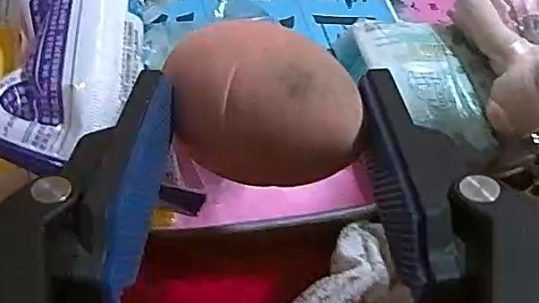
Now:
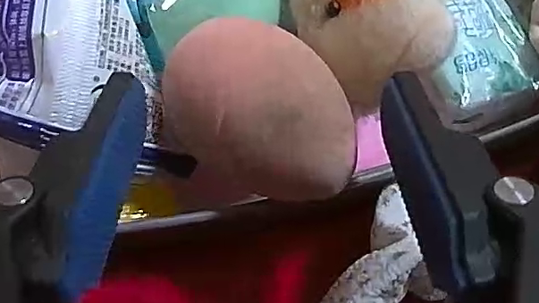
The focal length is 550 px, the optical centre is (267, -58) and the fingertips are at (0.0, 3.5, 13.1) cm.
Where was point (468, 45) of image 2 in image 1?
[429, 113]
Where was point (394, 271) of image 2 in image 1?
[349, 292]
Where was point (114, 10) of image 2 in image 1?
[133, 64]
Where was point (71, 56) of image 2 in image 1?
[96, 104]
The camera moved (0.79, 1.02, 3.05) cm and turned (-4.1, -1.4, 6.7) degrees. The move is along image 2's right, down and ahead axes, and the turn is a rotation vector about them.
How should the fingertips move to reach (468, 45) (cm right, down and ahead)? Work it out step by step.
In image 1: (429, 113)
Lens distortion: too large to triangulate
Depth ≈ 17.5 cm
Right of the camera ≈ 6.8 cm
Down from the camera ≈ 3.5 cm
From the fingertips = (right, down, depth) − fingertips = (6.8, 3.5, 17.5) − (0.0, 3.5, 13.1) = (6.8, 0.0, 4.4) cm
Between the fingers? no
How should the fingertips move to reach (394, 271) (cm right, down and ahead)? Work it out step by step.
In image 1: (349, 292)
Lens distortion: too large to triangulate
Depth ≈ 11.2 cm
Right of the camera ≈ 3.0 cm
Down from the camera ≈ 7.9 cm
From the fingertips = (right, down, depth) − fingertips = (3.0, 7.9, 11.2) − (0.0, 3.5, 13.1) = (3.0, 4.4, -1.9) cm
Between the fingers? no
